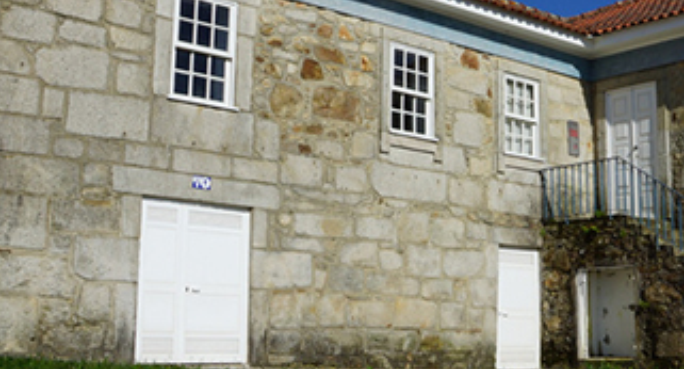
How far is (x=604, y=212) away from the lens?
1395 centimetres

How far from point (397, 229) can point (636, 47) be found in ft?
16.0

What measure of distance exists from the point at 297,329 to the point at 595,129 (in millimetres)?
6043

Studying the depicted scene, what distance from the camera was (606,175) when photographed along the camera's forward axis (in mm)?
14531

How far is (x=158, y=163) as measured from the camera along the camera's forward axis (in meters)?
10.9

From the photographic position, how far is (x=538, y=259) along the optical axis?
14.1 metres

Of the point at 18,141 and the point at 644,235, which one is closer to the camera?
the point at 18,141

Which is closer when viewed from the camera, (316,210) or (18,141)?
(18,141)

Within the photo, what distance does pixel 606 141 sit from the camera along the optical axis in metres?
14.8

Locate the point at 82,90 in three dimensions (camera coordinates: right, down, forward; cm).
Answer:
(-252, -93, 1047)

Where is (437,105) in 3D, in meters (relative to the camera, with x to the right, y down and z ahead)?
(1.25, -1.02, 13.13)

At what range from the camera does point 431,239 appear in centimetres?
1280

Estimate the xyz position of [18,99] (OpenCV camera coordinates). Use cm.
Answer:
(-302, -82, 1014)

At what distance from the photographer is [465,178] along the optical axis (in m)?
13.2

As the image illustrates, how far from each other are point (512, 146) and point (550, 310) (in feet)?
7.71

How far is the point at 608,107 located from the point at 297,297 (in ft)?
19.8

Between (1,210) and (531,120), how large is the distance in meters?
7.27

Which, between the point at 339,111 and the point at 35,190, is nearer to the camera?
the point at 35,190

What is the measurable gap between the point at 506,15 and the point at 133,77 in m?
5.35

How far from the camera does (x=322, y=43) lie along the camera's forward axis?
40.0 ft

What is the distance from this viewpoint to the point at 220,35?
11.6m
